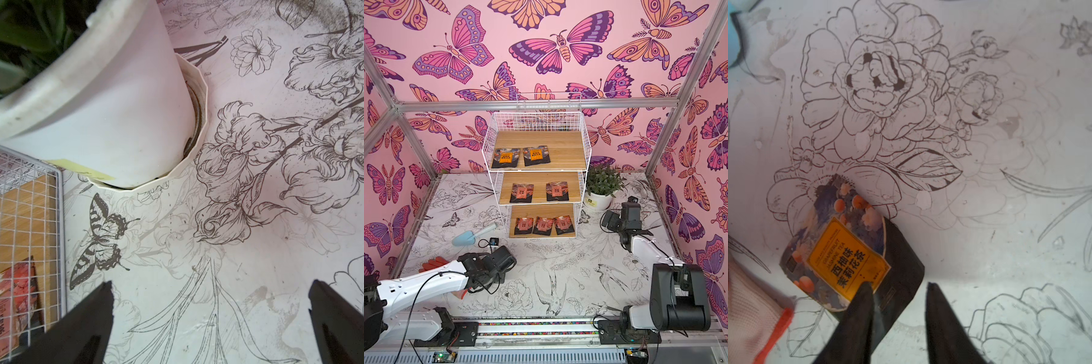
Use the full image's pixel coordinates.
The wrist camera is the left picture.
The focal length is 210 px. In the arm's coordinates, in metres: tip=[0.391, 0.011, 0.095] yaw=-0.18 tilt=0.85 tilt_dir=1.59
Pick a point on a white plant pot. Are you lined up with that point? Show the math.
White plant pot: at (114, 125)
Going straight down, the gripper lands at: (234, 281)
Error right in the picture ~ -0.058 m
Error up in the picture ~ 0.086 m
Picture right, in the arm's axes = (cos(yaw), sin(yaw)) = (cos(-0.18), sin(-0.18)) = (0.984, -0.179)
Picture up, in the arm's axes = (-sin(yaw), cos(yaw)) = (0.179, 0.984)
Move = error right * picture right + error up * picture up = -0.058 * (0.984, -0.179) + 0.086 * (0.179, 0.984) = (-0.042, 0.095) m
Target = tip + move = (0.391, 0.011) + (-0.042, 0.095) = (0.349, 0.106) m
Distance to move = sqrt((-0.042)**2 + 0.095**2) = 0.104 m
Lined up (within 0.02 m)? 0.104 >= 0.02, so no
